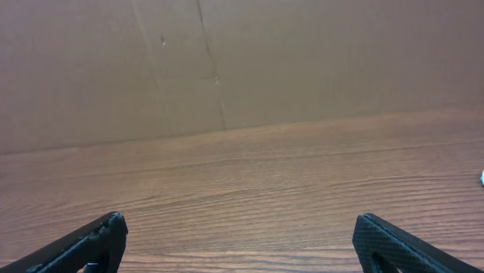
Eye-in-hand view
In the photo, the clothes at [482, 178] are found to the right of the gripper.
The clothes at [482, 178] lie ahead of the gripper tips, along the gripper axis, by 22cm.
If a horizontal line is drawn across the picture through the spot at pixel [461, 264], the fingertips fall above it.
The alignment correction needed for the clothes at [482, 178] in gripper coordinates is 34cm right and 13cm down.
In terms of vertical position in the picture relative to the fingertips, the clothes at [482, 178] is further up.
